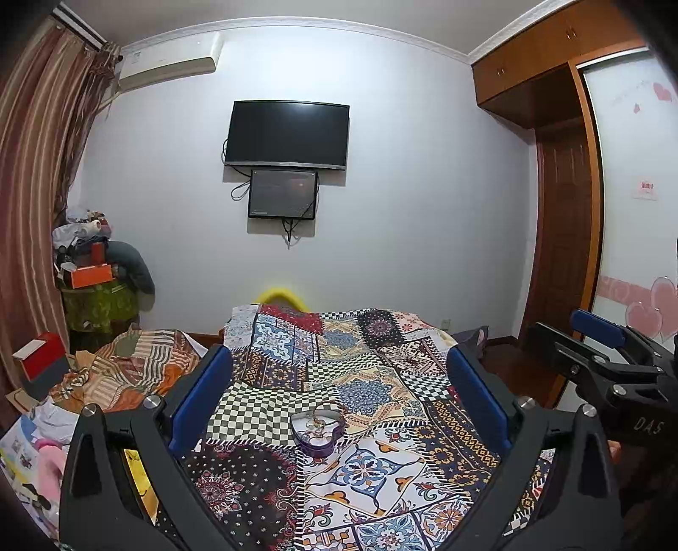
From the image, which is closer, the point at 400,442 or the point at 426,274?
the point at 400,442

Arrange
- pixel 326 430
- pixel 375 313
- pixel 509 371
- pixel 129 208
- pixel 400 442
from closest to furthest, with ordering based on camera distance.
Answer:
pixel 400 442 → pixel 326 430 → pixel 375 313 → pixel 129 208 → pixel 509 371

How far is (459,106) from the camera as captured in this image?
5.123 ft

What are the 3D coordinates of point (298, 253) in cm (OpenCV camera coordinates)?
(-25.6, -12.4, 159.3)

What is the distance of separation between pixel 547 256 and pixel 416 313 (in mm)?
1262

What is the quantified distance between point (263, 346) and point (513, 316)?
89.25 inches

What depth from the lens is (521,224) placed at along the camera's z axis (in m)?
1.843

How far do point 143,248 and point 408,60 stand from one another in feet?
7.662

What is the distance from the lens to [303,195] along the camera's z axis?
4.791 feet

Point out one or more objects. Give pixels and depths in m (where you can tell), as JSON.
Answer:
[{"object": "red box", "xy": [40, 360]}, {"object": "patchwork cloth", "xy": [382, 475], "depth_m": 0.280}, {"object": "striped blanket", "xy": [127, 369], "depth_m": 0.714}, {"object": "small heart-shaped purple tin", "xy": [317, 430], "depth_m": 0.398}, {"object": "TV", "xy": [288, 134], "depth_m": 1.373}, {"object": "piled stand", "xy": [98, 276]}]

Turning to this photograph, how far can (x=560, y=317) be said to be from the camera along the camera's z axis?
145.6cm

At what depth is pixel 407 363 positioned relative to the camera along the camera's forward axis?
0.724 metres

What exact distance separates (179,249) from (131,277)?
39.0 centimetres

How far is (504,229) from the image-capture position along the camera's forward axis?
181.6cm

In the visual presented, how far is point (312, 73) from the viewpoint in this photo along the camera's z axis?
4.484 feet

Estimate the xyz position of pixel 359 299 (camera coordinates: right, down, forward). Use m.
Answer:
(0.129, 0.176, 1.720)

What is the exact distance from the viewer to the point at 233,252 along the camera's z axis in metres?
1.519

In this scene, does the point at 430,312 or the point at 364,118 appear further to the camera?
the point at 430,312
